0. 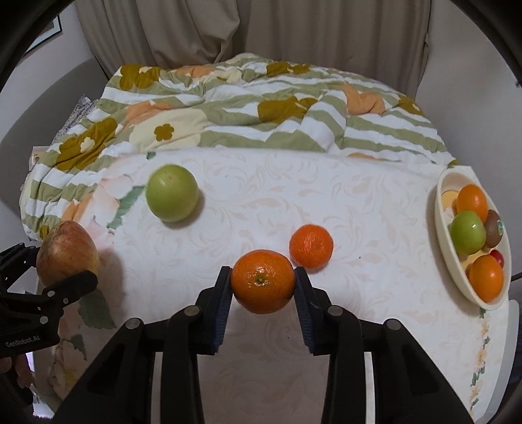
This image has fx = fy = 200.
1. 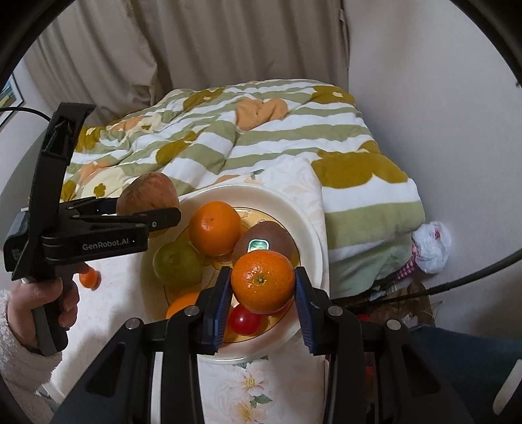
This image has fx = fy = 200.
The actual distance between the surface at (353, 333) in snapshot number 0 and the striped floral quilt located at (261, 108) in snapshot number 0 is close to 62.5 centimetres.
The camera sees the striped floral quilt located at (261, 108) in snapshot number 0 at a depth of 54.4 centimetres.
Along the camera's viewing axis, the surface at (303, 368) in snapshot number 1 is 15.0 centimetres out.
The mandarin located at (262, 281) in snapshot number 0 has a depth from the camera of 10.1 centimetres.
